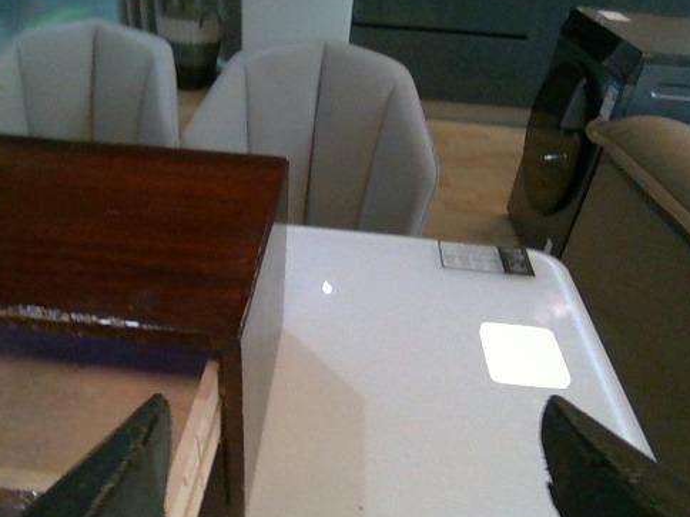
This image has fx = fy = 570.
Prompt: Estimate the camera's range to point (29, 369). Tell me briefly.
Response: Looks like 40.2 cm.

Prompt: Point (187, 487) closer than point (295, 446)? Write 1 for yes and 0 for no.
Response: 1

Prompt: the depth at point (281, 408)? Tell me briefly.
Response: Approximately 57.9 cm.

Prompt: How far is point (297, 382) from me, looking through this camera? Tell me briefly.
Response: It's roughly 61.4 cm from the lens.

